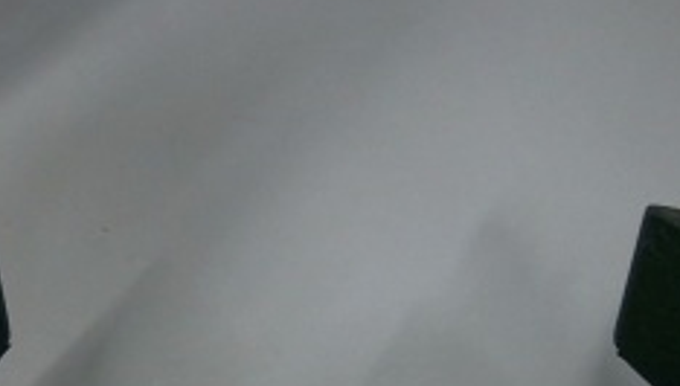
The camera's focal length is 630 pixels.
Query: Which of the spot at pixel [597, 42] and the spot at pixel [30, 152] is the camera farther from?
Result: the spot at pixel [597, 42]
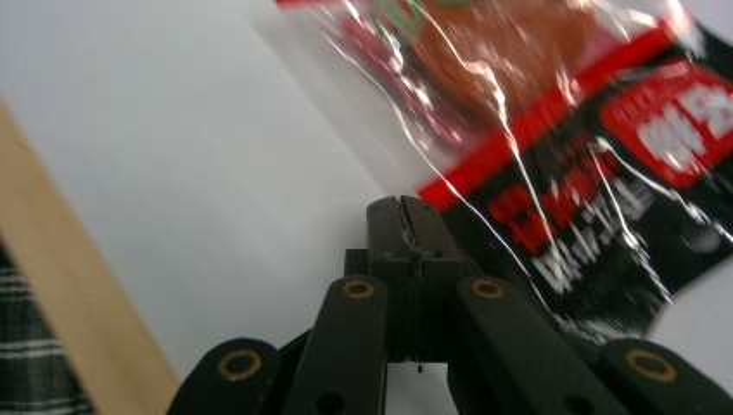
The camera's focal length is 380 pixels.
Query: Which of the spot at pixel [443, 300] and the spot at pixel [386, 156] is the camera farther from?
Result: the spot at pixel [386, 156]
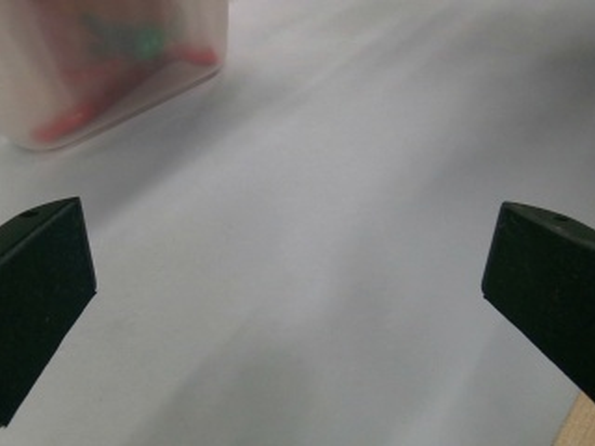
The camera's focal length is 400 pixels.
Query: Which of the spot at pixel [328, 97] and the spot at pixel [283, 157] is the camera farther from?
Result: the spot at pixel [328, 97]
